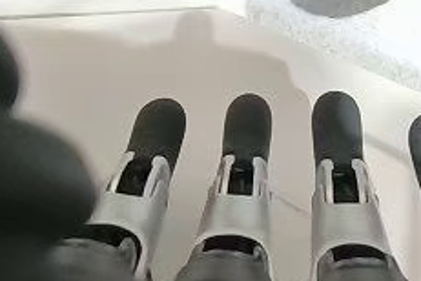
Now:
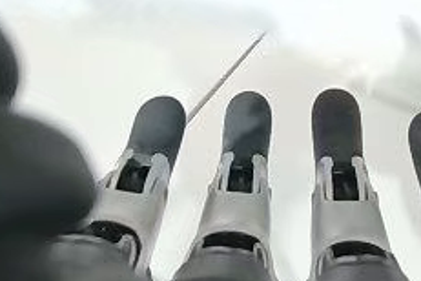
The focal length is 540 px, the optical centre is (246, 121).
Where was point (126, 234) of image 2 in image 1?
on the gripper
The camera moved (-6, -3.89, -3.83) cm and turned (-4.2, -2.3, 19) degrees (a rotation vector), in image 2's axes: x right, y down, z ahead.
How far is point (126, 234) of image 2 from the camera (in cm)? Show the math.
Same point in image 1: it moves with the camera, so can't triangulate
Depth by eye ≈ 9.6 cm
